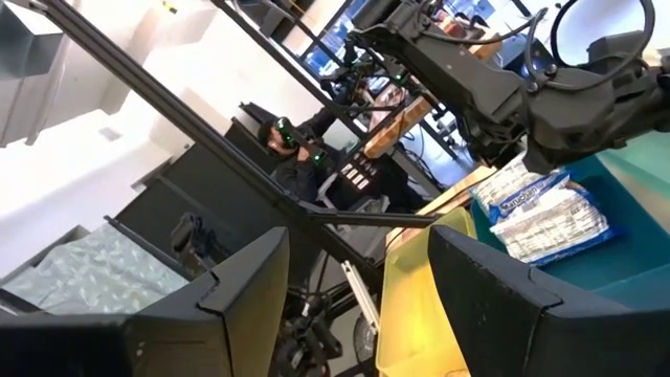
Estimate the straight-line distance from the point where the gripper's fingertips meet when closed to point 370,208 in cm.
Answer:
190.6

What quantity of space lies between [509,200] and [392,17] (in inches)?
11.96

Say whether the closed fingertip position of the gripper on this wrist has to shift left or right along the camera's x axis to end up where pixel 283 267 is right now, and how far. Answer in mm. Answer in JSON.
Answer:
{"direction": "left", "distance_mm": 24}

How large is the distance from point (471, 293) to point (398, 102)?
69.05 inches

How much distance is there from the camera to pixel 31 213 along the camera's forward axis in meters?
3.060

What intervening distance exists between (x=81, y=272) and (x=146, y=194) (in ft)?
3.121

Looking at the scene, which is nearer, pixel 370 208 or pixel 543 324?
pixel 543 324

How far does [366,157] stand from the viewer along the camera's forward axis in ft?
6.111

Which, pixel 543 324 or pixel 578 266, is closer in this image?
pixel 543 324

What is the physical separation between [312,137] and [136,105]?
2882 mm

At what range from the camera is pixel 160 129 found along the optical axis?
13.340 ft

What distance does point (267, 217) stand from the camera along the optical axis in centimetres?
327.4

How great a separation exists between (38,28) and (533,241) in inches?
121.00

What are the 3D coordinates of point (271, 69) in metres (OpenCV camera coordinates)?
(-0.746, -1.388, 4.066)

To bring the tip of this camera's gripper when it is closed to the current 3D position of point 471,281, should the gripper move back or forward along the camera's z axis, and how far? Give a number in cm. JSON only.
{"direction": "back", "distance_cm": 2.4}

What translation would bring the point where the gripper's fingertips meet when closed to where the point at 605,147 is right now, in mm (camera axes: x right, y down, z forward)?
(277, -59, 248)

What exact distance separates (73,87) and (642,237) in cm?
425.4

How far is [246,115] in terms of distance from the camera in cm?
426.3

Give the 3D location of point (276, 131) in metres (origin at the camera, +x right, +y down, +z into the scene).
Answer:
(-0.376, -0.358, 2.247)

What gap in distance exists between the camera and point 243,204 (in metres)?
3.228

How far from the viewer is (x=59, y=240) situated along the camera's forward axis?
120.57 inches

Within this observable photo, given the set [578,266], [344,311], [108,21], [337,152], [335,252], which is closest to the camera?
[578,266]

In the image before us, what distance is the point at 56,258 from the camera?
6.739 feet

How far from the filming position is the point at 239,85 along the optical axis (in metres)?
4.121

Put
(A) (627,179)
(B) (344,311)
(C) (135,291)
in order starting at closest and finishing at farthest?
(A) (627,179), (B) (344,311), (C) (135,291)

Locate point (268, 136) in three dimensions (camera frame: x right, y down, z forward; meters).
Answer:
(-0.453, -0.340, 2.359)

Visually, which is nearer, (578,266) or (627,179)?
(578,266)
